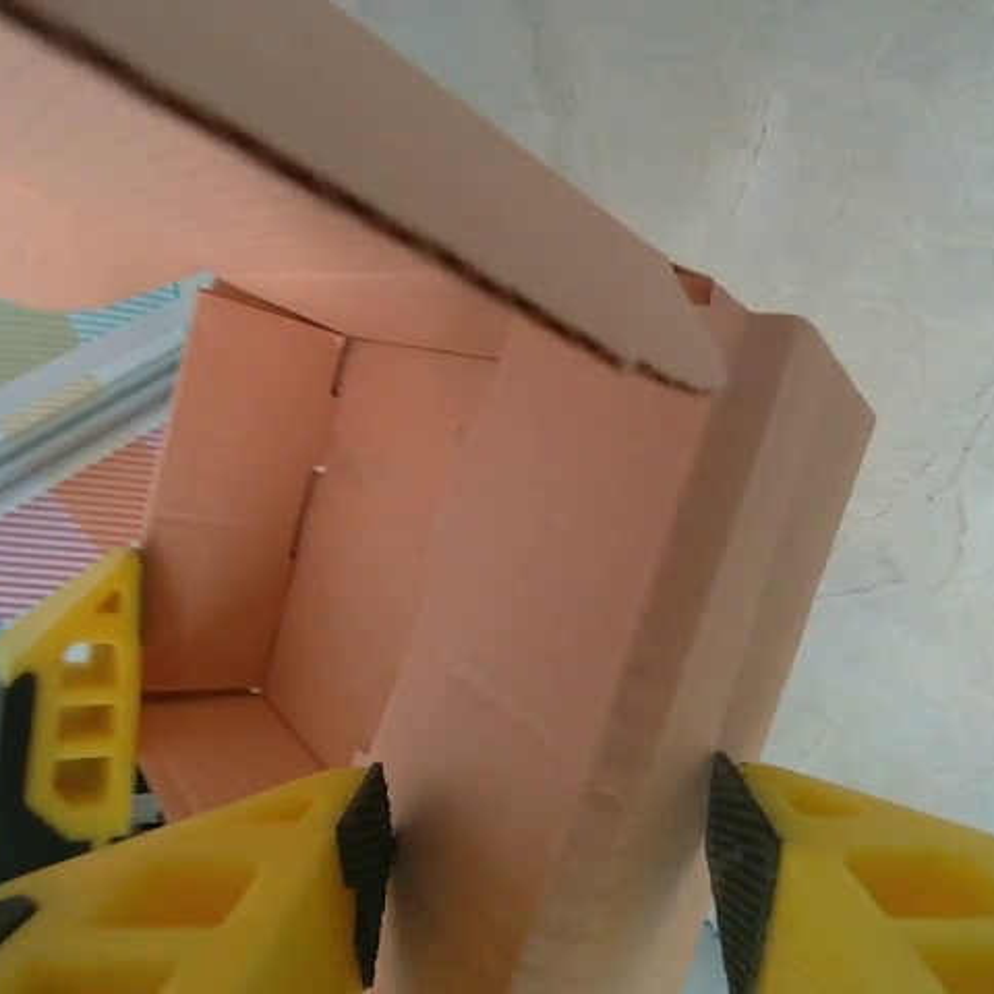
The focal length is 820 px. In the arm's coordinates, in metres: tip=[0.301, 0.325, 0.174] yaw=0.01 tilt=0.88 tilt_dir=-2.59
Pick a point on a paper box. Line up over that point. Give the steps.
Paper box: pixel (500, 491)
Where the gripper would land: (548, 806)
Error right in the picture ~ -0.024 m
Error up in the picture ~ 0.022 m
Picture right, in the arm's axes = (cos(yaw), sin(yaw)) = (cos(0.01), sin(0.01)) = (1.000, 0.010)
Picture up, in the arm's axes = (-sin(yaw), cos(yaw)) = (-0.010, 1.000)
Move = error right * picture right + error up * picture up = -0.024 * (1.000, 0.010) + 0.022 * (-0.010, 1.000) = (-0.024, 0.022) m
Goal = tip + move = (0.301, 0.325) + (-0.024, 0.022) = (0.277, 0.347) m
Length of the move = sqrt((-0.024)**2 + 0.022**2) = 0.033 m
Lined up already (within 0.02 m)? 0.033 >= 0.02, so no
